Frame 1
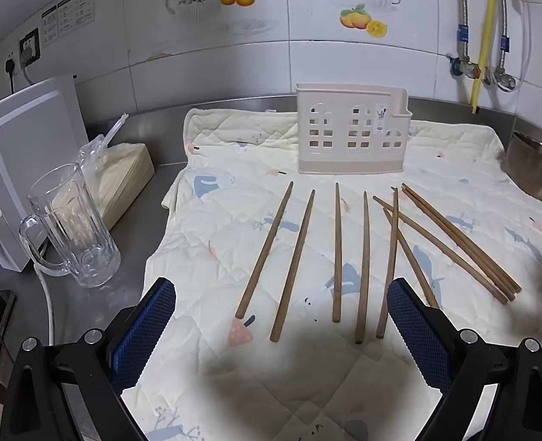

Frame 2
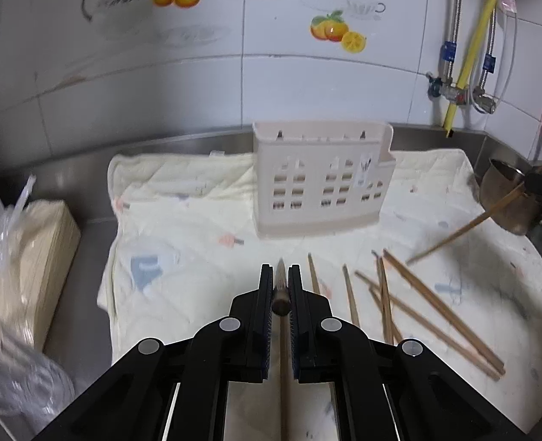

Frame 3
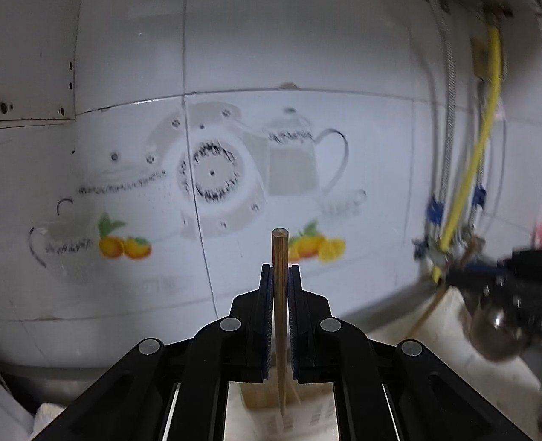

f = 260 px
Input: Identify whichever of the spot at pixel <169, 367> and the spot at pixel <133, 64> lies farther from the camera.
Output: spot at pixel <133, 64>
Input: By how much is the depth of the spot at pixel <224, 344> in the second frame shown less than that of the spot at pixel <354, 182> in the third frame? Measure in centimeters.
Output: 27.7
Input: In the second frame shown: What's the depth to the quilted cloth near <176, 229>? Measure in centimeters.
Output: 34.9
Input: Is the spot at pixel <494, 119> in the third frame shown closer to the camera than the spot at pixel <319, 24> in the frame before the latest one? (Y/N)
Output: N.
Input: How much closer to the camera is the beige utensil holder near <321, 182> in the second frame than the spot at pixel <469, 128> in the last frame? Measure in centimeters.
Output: 9.3
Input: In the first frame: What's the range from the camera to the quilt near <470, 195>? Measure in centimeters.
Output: 35.1
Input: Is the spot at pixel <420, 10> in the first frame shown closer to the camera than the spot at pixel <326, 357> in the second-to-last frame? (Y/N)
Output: N.
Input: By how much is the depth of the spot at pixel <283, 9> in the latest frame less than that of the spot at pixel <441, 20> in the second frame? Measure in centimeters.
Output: 8.0
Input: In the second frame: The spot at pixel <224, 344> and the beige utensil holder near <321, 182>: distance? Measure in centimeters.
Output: 26.6
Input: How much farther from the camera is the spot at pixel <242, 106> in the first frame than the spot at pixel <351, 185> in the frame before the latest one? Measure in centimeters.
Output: 14.0
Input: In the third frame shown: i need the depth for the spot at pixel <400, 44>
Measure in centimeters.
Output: 29.3
